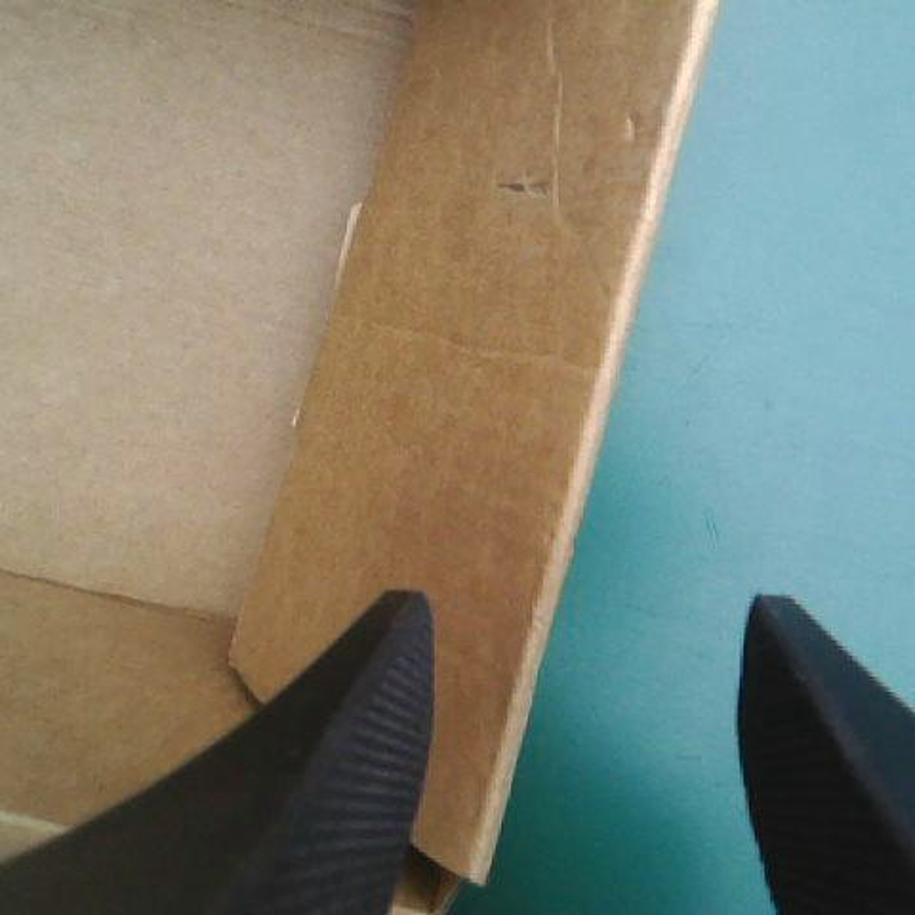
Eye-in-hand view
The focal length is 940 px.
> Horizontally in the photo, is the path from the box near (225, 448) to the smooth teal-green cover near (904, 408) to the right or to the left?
Right
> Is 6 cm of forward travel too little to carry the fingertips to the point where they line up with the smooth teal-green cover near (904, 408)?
Yep
